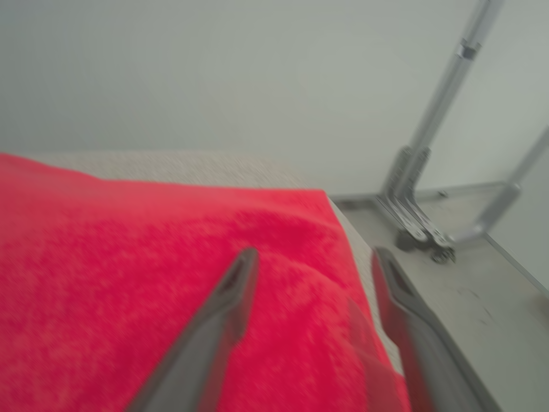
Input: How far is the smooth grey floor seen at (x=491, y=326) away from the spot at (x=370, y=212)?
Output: 42.0 cm
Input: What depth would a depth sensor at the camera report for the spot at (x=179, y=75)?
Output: 52.1 cm
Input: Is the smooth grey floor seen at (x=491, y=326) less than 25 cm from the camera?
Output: no
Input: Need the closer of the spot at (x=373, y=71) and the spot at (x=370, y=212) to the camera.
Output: the spot at (x=373, y=71)
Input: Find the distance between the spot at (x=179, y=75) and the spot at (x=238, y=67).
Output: 10.3 cm
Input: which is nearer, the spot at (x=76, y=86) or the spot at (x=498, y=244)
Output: the spot at (x=76, y=86)
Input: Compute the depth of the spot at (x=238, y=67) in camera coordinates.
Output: 53.8 cm
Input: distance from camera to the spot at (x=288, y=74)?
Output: 57.2 cm
